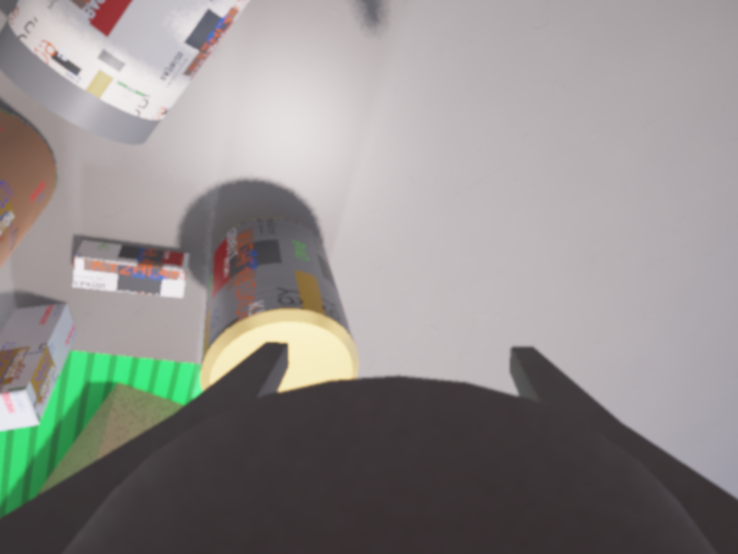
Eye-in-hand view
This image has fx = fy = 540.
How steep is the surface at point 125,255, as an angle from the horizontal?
89°
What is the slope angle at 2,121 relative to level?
90°
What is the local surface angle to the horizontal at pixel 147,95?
43°
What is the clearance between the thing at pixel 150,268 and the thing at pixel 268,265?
0.5 inches
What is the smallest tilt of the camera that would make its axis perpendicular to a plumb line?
57°
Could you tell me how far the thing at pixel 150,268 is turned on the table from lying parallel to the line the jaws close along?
16°
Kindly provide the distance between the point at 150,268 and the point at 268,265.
3.1 inches
